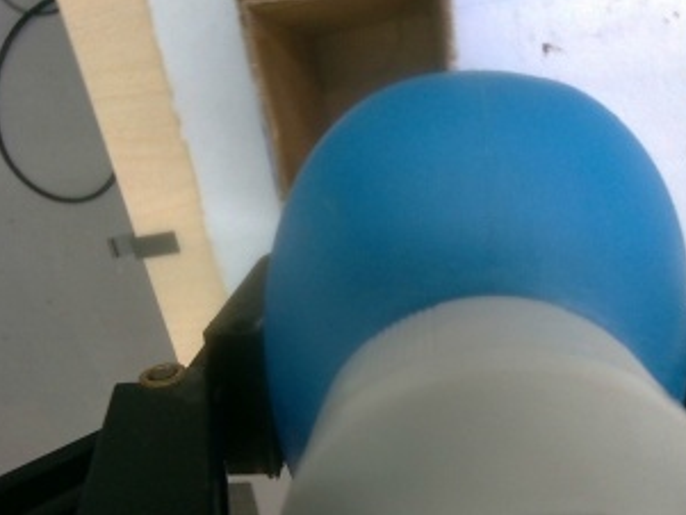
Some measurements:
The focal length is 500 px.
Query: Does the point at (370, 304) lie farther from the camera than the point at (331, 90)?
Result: no
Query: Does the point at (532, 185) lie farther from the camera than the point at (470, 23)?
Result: no
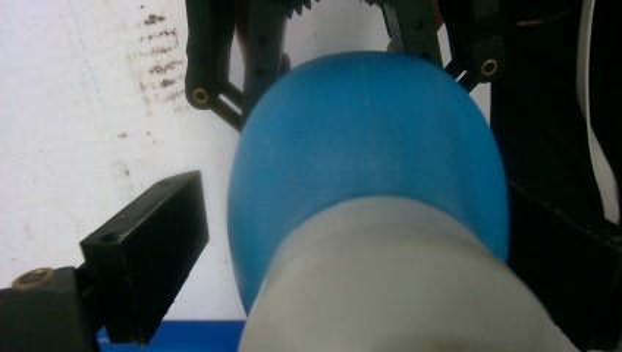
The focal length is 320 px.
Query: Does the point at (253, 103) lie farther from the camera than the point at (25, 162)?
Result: no
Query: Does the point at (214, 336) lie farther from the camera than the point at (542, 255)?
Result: yes
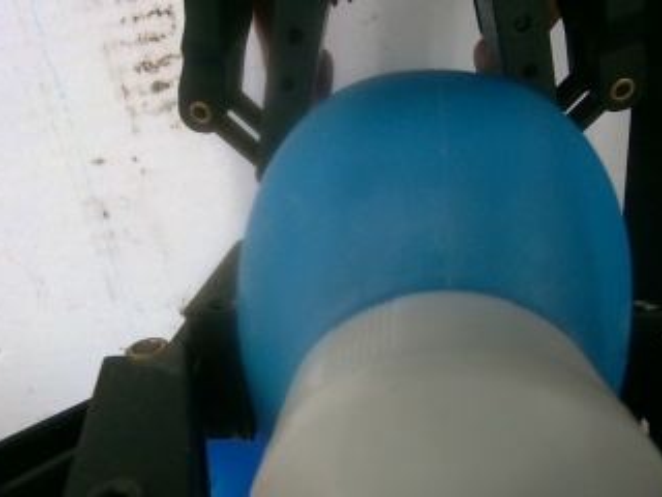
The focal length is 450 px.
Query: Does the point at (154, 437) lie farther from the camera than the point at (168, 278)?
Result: no
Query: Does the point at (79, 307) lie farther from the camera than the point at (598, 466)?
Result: yes
